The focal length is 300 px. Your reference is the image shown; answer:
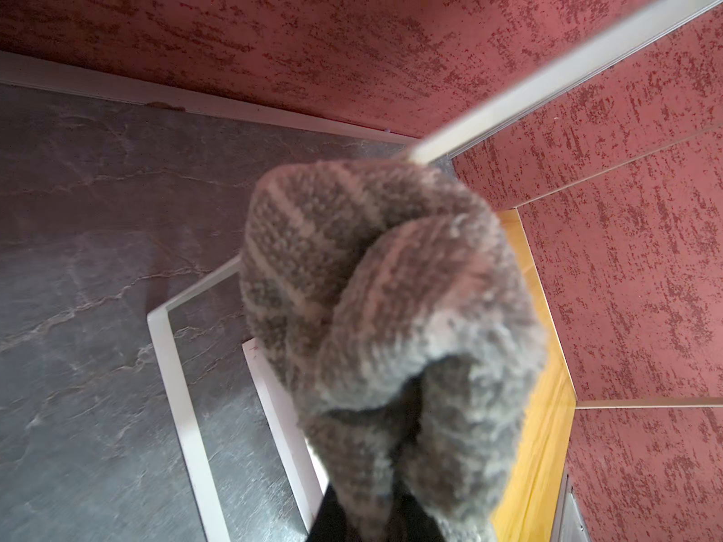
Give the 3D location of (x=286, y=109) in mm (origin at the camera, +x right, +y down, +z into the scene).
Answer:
(-89, -182, 370)

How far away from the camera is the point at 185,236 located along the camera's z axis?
0.234m

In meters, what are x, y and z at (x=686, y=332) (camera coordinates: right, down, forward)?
(0.584, 0.104, 0.522)

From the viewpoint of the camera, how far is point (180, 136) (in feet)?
0.822

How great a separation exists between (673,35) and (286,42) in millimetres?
617

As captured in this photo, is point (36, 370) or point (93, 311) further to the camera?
point (93, 311)

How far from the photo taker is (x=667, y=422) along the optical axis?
56.3 cm

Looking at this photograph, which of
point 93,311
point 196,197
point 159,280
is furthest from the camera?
point 196,197

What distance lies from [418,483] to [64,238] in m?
0.232

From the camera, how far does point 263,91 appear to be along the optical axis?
32.6cm

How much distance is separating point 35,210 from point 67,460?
5.11 inches

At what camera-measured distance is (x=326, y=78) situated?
34.2 cm

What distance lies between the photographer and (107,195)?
20.7 centimetres

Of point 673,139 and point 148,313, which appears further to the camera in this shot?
point 673,139

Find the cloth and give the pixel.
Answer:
(379,328)

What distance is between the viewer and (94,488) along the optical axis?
170 mm

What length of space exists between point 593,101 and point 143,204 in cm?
70.8

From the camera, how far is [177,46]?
243 mm
